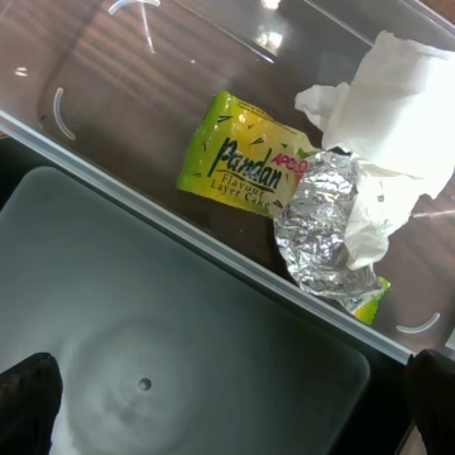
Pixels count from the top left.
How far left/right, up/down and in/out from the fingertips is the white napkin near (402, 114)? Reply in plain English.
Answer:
Along the gripper's own axes, the white napkin near (402, 114) is offset from the fingertips by 8.1 cm to the right, 3.5 cm up and 13.0 cm forward.
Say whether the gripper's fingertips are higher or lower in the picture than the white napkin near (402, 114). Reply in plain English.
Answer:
The gripper's fingertips are lower in the picture.
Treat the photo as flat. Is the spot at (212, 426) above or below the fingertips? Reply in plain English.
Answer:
In the photo, the spot at (212, 426) is below the fingertips.
